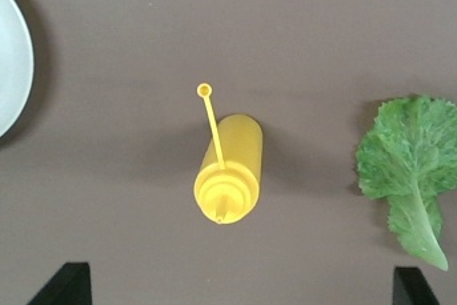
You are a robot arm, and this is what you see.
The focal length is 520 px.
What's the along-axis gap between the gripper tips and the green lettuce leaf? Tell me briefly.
33.2 cm or so.
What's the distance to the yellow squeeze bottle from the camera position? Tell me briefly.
Its depth is about 37.5 cm.
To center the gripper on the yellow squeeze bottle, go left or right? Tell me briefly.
It's left for the yellow squeeze bottle.
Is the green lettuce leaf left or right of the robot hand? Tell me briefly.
Looks like right.
